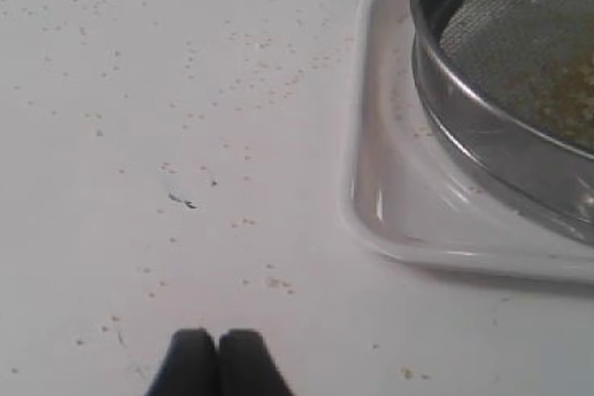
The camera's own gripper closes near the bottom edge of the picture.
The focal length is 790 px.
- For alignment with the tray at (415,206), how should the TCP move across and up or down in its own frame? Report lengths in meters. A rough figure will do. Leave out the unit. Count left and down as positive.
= [-0.08, 0.05]
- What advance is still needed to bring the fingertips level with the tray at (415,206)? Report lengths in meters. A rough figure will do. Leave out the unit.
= 0.19
